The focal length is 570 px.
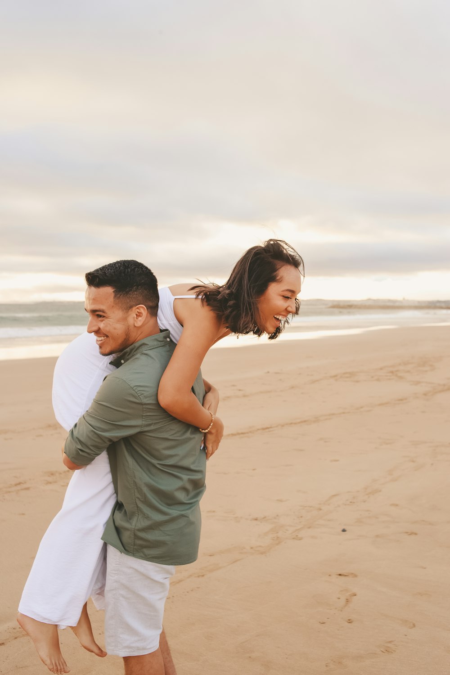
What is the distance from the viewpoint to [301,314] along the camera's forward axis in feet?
149

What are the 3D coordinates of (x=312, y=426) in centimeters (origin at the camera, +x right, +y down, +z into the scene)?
(117, 120, 764)

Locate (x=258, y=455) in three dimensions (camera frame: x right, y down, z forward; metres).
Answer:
(0.38, 1.32, 6.39)

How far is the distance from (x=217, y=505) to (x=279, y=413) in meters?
3.62

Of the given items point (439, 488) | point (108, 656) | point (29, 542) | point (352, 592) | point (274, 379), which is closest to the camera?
point (108, 656)

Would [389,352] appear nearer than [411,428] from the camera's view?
No

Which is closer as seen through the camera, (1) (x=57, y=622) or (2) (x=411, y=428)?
(1) (x=57, y=622)

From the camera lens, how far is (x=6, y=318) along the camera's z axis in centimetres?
3428

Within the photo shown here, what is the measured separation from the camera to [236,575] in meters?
3.71

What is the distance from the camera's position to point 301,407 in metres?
8.80

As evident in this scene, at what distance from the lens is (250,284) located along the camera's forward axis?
242 centimetres

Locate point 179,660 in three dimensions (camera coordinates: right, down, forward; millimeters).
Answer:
(-233, 1646, 2895)

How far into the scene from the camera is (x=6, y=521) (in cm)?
445

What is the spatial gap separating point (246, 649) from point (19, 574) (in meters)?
1.62

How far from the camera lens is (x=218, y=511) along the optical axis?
478cm

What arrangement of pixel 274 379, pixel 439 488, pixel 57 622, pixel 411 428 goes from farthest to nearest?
pixel 274 379 > pixel 411 428 > pixel 439 488 > pixel 57 622

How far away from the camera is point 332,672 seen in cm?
275

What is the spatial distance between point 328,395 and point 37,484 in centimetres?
564

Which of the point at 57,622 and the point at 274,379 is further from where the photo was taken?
the point at 274,379

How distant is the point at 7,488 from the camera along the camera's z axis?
5.20 meters

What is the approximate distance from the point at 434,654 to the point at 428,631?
0.19 m

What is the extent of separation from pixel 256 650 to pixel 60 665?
1.32m

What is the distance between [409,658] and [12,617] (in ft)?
7.04
